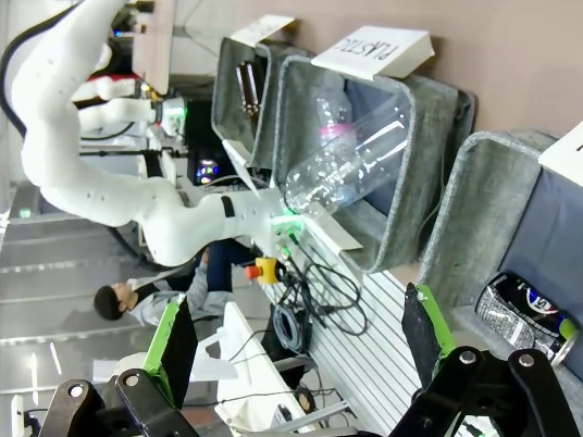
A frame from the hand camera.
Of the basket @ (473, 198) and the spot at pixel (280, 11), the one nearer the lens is the basket @ (473, 198).
